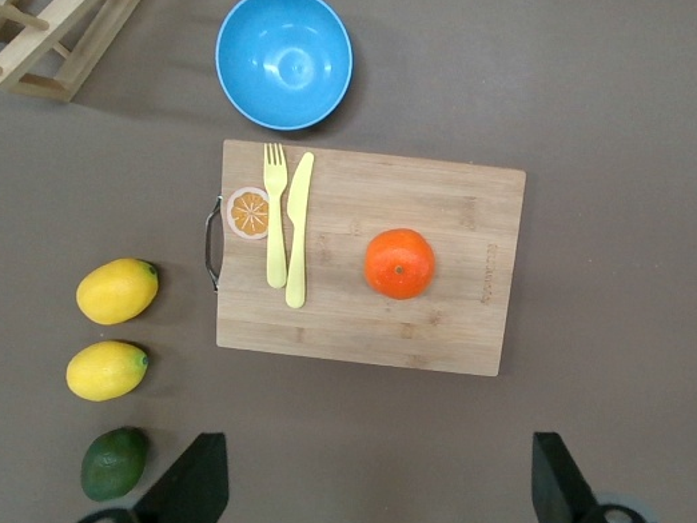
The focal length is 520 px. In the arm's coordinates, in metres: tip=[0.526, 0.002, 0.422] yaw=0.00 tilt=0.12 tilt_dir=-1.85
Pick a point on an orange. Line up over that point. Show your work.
Orange: at (399, 255)
Spot straight below the gripper: (416, 231)
Error right in the picture ≈ -0.016 m
Error up in the picture ≈ -0.017 m
Picture right, in the arm's axes = (cos(yaw), sin(yaw)) = (cos(0.00), sin(0.00)) = (1.000, 0.000)
Picture up, in the arm's axes = (-sin(yaw), cos(yaw)) = (0.000, 1.000)
Move = error right × picture right + error up × picture up = -0.016 × (1.000, 0.000) + (-0.017) × (0.000, 1.000) = (-0.016, -0.017) m
Goal = tip + move = (0.526, 0.002) + (-0.016, -0.017) = (0.510, -0.015) m
Distance to move = √((-0.016)² + (-0.017)²) = 0.023 m
Lined up already (within 0.02 m)? 0.023 ≥ 0.02, so no
